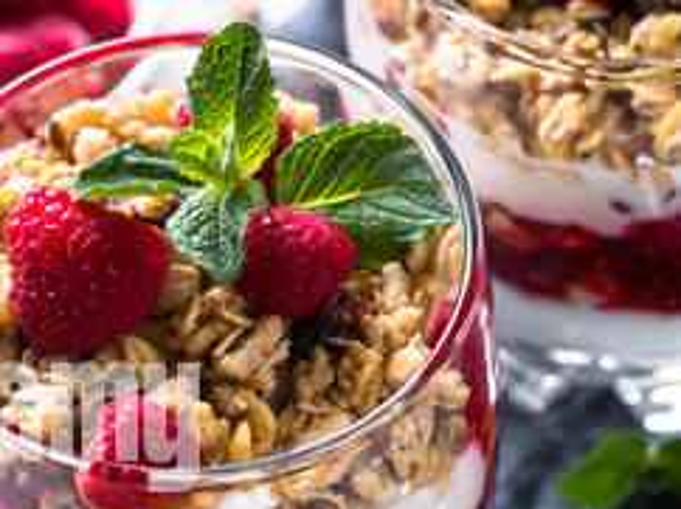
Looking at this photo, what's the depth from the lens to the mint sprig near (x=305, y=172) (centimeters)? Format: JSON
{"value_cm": 34.1}
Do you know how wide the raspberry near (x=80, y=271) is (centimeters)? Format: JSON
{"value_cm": 2.1}
